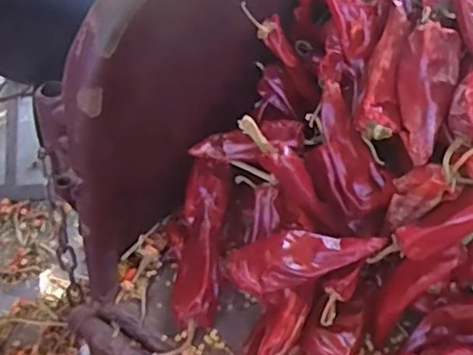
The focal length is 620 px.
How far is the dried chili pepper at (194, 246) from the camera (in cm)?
42.6
